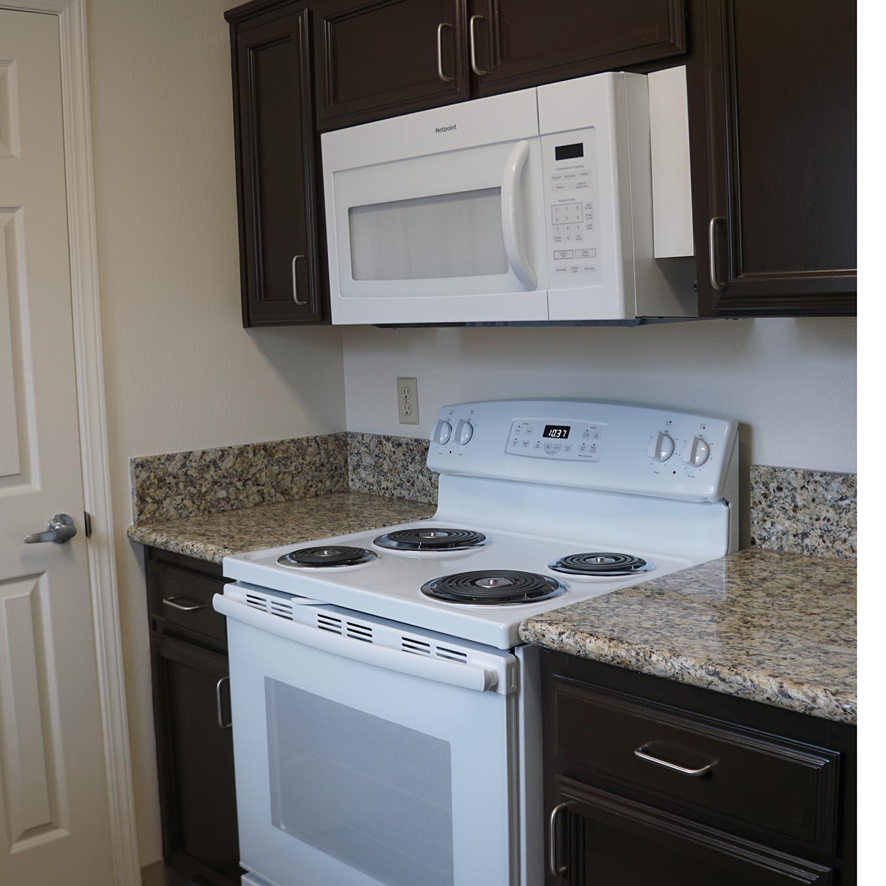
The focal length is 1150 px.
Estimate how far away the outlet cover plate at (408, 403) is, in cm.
293.0
